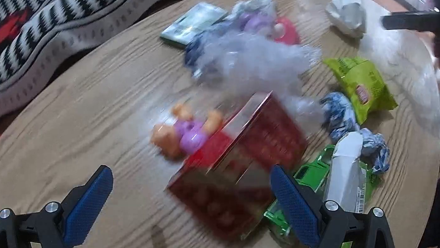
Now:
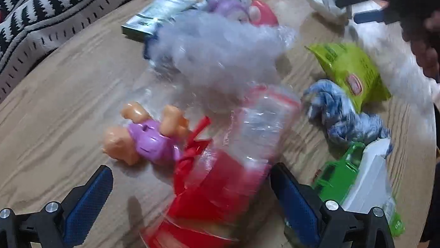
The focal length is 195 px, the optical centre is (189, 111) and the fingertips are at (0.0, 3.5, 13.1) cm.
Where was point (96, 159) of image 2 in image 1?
[141, 150]
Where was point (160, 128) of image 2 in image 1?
[203, 128]
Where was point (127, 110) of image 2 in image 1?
[177, 108]
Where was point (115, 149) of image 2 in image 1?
[163, 142]
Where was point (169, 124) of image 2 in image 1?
[212, 126]
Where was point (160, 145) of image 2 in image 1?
[200, 142]
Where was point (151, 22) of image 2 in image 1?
[187, 31]
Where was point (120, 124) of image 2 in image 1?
[165, 120]
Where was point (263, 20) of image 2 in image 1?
[288, 36]
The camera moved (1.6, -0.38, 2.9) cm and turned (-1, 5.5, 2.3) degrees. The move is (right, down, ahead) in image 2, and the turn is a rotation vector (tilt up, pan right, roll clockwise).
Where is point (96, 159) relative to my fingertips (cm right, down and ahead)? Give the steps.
Same point in image 1: (141, 150)
Lens distortion: too large to triangulate
Estimated depth ≈ 14.4 cm
Right of the camera ≈ -7.6 cm
Down from the camera ≈ 3.9 cm
From the fingertips = (right, down, depth) − fingertips = (-7.6, 3.9, 14.4) − (0.0, 3.5, 13.1) = (-7.6, 0.4, 1.3) cm
Between the fingers? no
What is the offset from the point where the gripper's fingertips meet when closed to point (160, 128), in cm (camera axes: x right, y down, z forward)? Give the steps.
Same point in image 1: (203, 128)
Lens distortion: small
Corrected for the turn = (203, 128) rotated by (1, -5.5, -2.3) degrees = (185, 124)
Disparity in x = 185 − 160 = 25 px
Pixels from centre = 185 − 189 = -4 px
Depth = (focal length × move right − pixels from centre × move ahead) ÷ disparity = (195 × 1.6 − (-4) × 2.9) ÷ 25 = (312 − (-11.6)) ÷ 25 = 323.6 ÷ 25 = 12.9 cm
Right of the camera = (x − centre x) × depth ÷ focal length = (160 − 189) × 12.9 ÷ 195 = -1.9 cm
Down from the camera = (y − centre y) × depth ÷ focal length = (128 − 111) × 12.9 ÷ 195 = 1.1 cm
From the fingertips = (right, down, depth) − fingertips = (-1.9, 1.1, 12.9) − (0.0, 3.5, 13.1) = (-1.9, -2.4, -0.2) cm
Between the fingers? no
